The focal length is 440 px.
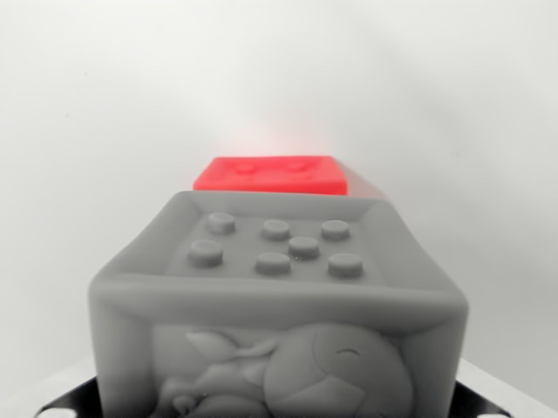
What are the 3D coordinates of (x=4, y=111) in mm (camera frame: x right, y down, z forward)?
(-124, -44, 197)

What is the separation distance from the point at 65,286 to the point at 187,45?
0.132 meters

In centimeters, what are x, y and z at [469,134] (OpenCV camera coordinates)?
(8.3, -3.4, 20.1)

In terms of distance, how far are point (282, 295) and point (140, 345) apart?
0.024 metres

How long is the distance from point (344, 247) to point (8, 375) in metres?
0.230

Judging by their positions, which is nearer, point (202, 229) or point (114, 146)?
point (202, 229)

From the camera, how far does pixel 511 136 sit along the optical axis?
20.2 centimetres

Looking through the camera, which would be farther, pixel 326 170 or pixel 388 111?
pixel 388 111

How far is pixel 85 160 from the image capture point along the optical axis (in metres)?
0.204

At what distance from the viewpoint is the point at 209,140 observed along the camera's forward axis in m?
0.201

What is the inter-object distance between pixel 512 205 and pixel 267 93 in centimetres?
12.7

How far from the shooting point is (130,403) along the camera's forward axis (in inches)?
3.00

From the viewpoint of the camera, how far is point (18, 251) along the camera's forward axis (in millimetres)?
216

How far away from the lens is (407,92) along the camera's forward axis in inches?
7.71

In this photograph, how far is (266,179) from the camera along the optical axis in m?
0.160

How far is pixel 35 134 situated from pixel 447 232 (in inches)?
7.75

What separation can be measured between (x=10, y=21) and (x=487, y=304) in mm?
256

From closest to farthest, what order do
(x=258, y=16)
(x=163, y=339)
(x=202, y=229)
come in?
(x=163, y=339)
(x=202, y=229)
(x=258, y=16)

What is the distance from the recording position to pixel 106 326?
0.070m

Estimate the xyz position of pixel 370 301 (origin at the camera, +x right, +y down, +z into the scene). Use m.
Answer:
(0.013, 0.014, 0.069)

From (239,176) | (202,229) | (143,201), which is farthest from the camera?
(143,201)

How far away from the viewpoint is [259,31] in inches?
7.41

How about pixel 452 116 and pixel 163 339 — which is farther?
pixel 452 116
